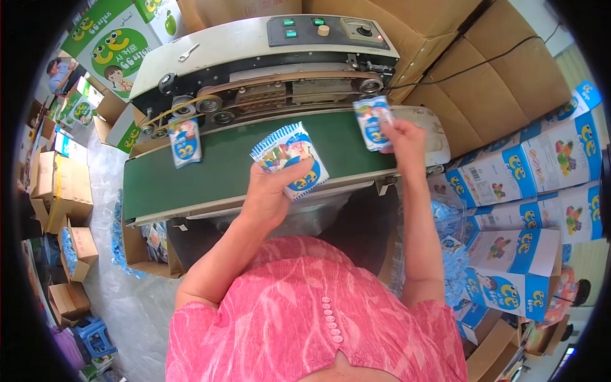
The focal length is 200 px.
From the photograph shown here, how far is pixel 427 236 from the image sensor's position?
295 mm

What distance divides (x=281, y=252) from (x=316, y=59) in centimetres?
35.7

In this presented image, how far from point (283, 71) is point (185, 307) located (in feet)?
1.327

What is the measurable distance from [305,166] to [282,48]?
211 millimetres

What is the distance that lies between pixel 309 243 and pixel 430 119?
42.0 cm

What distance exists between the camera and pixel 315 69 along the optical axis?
11.61 inches

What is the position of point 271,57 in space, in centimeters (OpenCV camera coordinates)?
(-7.9, -22.8, 26.5)

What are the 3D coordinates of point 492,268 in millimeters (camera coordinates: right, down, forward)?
(691, 299, 497)

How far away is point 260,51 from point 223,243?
12.16 inches

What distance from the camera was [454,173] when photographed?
0.797 meters

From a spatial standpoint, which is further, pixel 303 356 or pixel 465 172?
pixel 465 172

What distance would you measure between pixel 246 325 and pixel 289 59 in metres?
0.393

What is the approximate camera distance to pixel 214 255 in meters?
0.255

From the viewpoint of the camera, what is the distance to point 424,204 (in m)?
0.297

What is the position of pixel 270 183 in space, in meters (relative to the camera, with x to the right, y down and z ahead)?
(-0.060, -0.012, 0.244)

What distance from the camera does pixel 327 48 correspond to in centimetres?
27.1

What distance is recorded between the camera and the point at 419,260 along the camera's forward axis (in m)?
0.294

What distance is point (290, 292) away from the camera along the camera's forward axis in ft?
0.792

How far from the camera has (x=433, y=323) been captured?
196 millimetres
